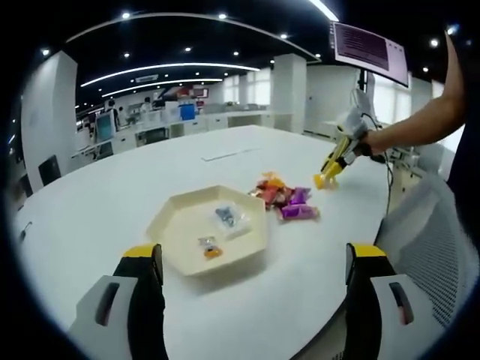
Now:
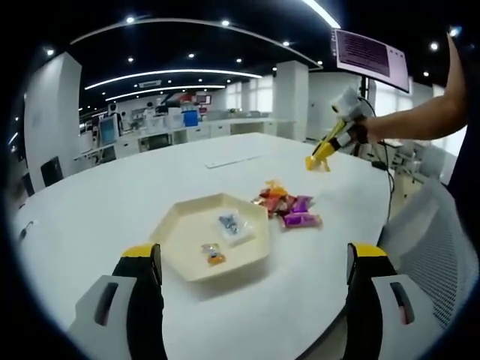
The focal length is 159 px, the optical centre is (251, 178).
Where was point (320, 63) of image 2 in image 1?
[318, 56]
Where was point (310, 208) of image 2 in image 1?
[308, 200]
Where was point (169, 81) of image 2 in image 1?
[166, 75]
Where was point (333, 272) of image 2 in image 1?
[332, 265]
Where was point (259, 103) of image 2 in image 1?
[257, 95]
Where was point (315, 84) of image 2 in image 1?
[313, 77]
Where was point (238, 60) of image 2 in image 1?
[235, 53]
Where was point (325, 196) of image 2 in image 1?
[323, 188]
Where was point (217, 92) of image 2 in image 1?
[214, 85]
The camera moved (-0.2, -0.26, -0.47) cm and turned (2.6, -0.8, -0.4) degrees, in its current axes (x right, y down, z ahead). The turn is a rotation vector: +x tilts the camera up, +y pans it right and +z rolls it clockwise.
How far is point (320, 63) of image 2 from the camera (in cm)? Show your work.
In image 1: (318, 56)
Lens distortion: too large to triangulate
Estimated depth ~ 352.6 cm
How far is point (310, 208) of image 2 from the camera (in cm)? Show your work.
In image 1: (308, 200)
Lens distortion: small
Corrected for the turn = (308, 200) rotated by (-2.6, 0.8, 0.4) degrees = (311, 208)
Shift in x = 311 - 310 = 1 px, too small to triangulate
Estimated depth ~ 35.9 cm
